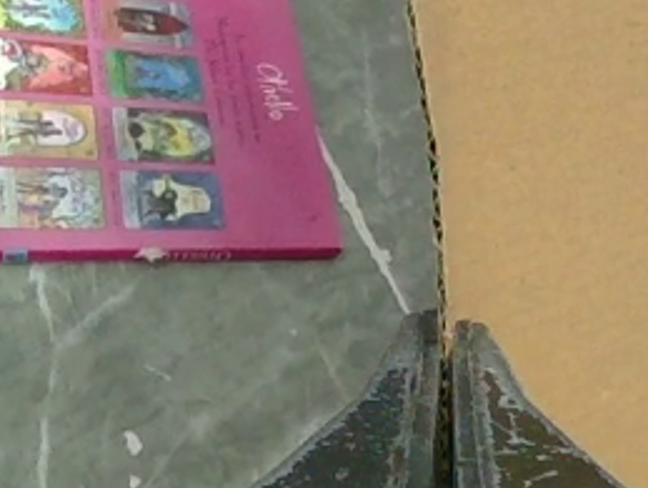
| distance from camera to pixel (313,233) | 328 millimetres |
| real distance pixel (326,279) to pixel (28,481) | 110 millimetres |
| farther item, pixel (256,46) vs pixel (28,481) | pixel (256,46) |
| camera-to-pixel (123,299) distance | 299 millimetres |
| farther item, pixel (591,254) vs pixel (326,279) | pixel (326,279) |
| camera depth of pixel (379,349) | 320 millimetres |
